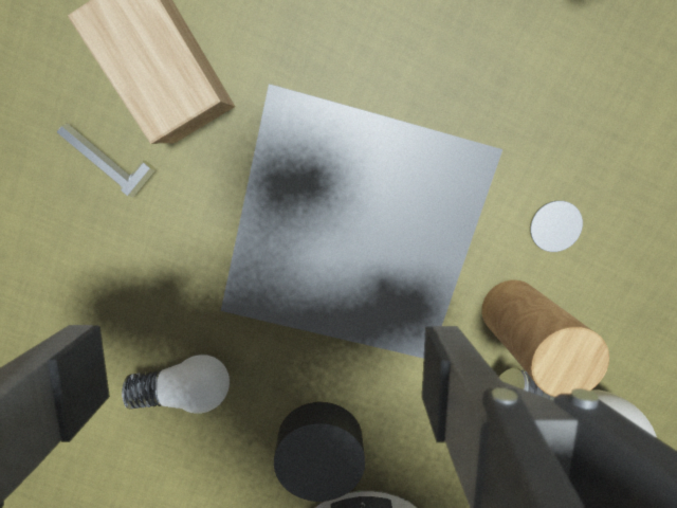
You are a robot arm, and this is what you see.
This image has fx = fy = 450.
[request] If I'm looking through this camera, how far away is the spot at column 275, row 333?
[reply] About 226 millimeters from the camera.
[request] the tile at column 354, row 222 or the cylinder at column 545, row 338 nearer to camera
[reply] It looks like the cylinder is nearer.
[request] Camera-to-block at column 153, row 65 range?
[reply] 165 millimeters, roughly.
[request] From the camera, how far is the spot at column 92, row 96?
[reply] Around 196 millimeters.
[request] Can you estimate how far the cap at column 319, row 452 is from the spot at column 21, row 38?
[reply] I'd say 229 millimeters.
